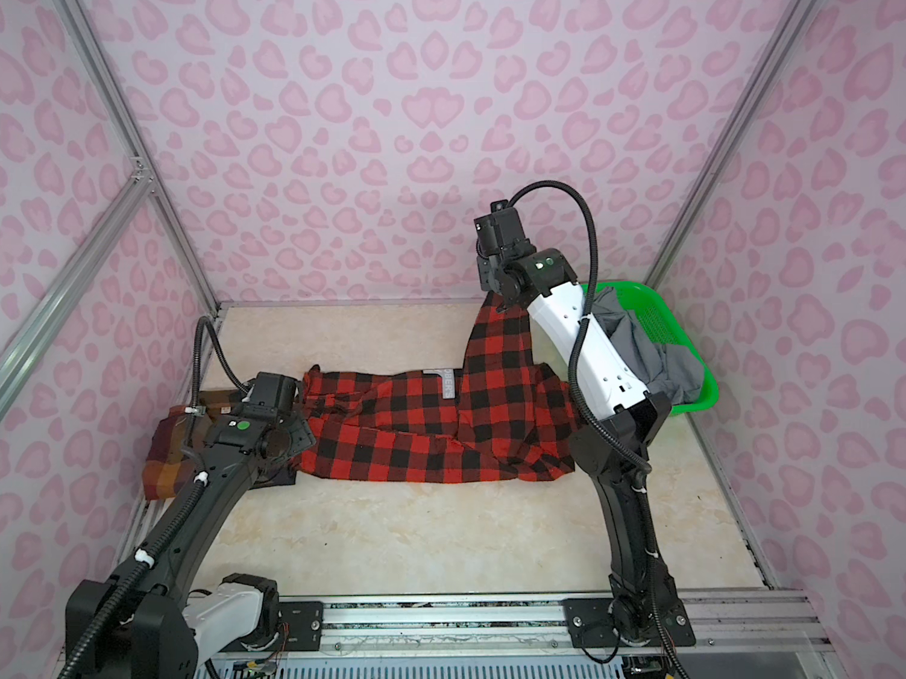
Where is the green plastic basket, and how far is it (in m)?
(636, 298), 1.134 m
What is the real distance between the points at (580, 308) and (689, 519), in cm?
56.6
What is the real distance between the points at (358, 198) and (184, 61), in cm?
40.7
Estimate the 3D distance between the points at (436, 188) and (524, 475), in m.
0.64
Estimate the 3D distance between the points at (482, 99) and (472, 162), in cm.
12.9
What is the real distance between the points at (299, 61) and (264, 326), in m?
0.62
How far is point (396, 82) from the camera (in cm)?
85.4
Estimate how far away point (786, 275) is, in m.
0.82
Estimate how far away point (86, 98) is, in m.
0.79
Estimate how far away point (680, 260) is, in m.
1.11
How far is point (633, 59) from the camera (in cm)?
82.2
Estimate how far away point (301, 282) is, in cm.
121.6
